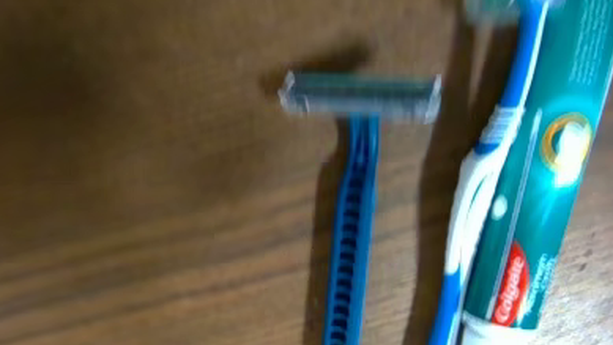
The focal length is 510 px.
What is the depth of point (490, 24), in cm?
15.1
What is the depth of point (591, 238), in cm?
16.9
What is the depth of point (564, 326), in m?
0.176
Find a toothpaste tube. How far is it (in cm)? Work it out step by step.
Position in the image: (585, 25)
Edges: (508, 160), (579, 181)
Span in the image = sqrt((579 - 508)^2 + (181 - 160)^2) = 74 px
Physical span: about 2.1 cm
Distance from the camera = focal length * physical span / span in the image = 510 * 2.1 / 74 = 14.5 cm
